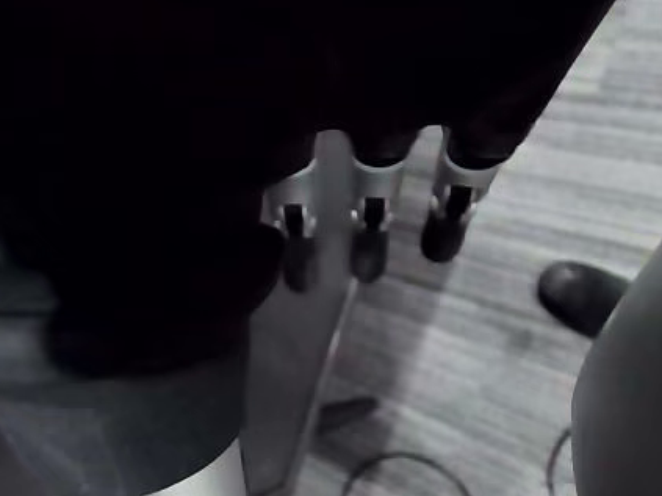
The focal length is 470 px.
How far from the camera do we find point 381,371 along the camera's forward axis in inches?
24.73

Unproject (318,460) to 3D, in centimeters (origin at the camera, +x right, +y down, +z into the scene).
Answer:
(-1.9, 31.2, 66.3)

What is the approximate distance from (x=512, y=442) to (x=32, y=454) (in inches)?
22.29

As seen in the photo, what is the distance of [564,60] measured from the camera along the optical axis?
3.32 inches

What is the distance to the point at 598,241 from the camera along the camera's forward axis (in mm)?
519

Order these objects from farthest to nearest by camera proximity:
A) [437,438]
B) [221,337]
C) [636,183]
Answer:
[437,438]
[636,183]
[221,337]

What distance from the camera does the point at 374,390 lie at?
0.630 metres

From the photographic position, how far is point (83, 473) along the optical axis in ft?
0.279

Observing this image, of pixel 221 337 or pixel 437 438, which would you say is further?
pixel 437 438

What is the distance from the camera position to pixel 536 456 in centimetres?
52.3

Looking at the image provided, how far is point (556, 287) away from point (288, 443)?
1.114 ft

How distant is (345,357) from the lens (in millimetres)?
654

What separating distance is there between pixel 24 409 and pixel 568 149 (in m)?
0.584

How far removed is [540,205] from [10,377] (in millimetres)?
567

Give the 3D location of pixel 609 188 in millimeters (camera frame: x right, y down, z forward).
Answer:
(311, -67, 520)

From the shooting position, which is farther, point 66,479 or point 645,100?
point 645,100

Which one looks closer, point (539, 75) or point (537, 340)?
point (539, 75)

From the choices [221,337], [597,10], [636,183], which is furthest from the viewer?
[636,183]

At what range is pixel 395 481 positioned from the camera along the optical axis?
1.986 feet

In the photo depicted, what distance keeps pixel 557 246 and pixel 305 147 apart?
0.538 metres

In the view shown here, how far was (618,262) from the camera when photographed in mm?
508

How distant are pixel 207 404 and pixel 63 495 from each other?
0.107 ft

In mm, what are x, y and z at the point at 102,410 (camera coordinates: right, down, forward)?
(-41, 29, 82)
